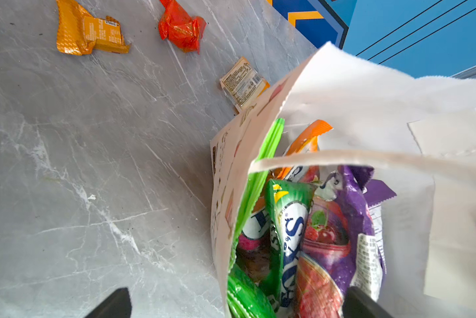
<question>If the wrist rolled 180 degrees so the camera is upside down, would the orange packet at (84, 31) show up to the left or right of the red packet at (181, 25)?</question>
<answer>right</answer>
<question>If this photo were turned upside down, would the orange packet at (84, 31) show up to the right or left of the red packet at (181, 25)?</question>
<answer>right</answer>
